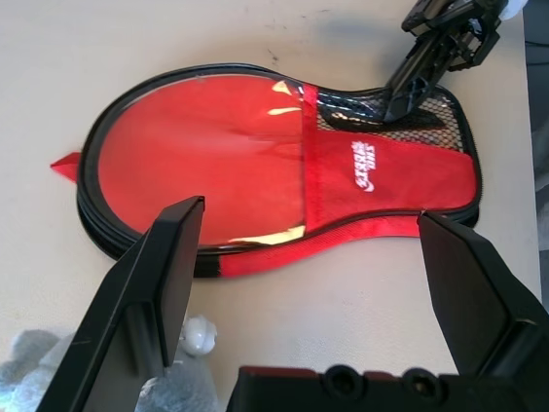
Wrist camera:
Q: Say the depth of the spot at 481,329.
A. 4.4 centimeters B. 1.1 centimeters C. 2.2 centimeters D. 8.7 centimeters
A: D.
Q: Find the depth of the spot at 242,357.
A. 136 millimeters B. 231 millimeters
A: B.
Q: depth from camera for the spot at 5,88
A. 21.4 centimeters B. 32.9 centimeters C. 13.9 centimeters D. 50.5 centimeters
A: B.
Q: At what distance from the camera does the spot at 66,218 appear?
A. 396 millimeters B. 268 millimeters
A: B.
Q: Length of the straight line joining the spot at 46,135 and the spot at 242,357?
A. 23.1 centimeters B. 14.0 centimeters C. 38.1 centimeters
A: A.
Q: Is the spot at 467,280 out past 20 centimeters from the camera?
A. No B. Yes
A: A.
